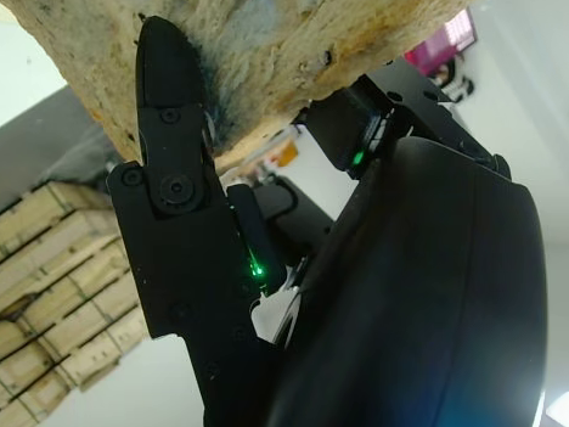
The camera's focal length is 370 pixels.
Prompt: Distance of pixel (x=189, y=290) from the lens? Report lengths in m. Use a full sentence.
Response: Seen from the camera, pixel (x=189, y=290) lies at a depth of 0.08 m.

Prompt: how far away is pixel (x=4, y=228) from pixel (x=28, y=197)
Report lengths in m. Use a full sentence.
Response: Measured point to point, pixel (x=28, y=197) and pixel (x=4, y=228) are 0.31 m apart.

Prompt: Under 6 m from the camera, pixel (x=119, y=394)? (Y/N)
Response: Y.

